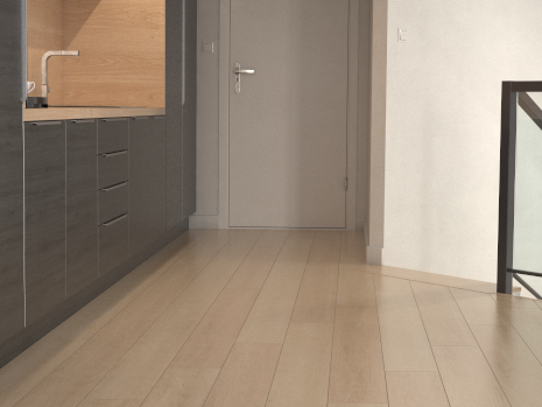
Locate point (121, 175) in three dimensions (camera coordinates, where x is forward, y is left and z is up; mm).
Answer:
(4975, 705, 134)

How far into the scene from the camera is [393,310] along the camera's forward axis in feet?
14.5

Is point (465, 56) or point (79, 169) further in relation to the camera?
point (465, 56)

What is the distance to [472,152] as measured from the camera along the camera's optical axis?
613 centimetres

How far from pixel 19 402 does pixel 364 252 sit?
3381 mm

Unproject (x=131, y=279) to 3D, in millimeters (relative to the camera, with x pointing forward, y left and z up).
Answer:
(5214, 691, -375)

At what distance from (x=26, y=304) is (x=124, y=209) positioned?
151cm

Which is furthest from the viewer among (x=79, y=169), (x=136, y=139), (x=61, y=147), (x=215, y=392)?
(x=136, y=139)

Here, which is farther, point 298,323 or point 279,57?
point 279,57

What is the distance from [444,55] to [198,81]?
2043mm

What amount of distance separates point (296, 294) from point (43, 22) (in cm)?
214

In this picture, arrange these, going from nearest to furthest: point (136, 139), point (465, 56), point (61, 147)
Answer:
point (61, 147) < point (136, 139) < point (465, 56)

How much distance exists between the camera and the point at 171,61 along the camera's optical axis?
6269 mm

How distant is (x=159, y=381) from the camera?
3.30m

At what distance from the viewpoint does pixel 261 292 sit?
487cm

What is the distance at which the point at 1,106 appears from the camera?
328 cm

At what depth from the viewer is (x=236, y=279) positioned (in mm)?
5221

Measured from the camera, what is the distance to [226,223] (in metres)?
7.35

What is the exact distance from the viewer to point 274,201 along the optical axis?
7.31 metres

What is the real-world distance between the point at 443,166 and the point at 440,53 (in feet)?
2.15

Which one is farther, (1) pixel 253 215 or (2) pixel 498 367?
(1) pixel 253 215

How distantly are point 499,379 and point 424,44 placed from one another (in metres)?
2.88

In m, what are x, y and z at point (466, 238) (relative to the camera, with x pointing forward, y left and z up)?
(6.15, -1.18, -0.21)
